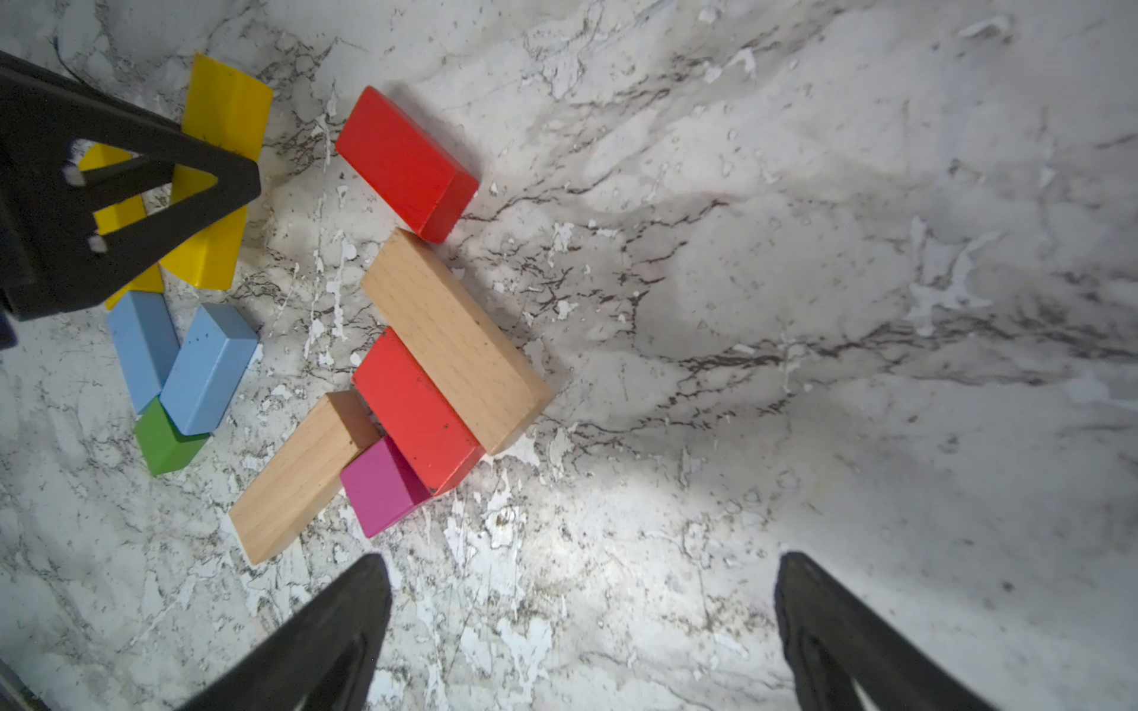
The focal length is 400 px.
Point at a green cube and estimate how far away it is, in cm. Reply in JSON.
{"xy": [168, 448], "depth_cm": 21.5}
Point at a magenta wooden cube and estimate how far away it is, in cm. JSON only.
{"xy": [385, 490], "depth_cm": 16.3}
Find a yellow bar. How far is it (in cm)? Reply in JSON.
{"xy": [227, 99], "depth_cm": 15.8}
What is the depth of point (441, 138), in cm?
17.1
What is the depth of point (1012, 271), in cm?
10.8
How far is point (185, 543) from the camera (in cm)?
23.4
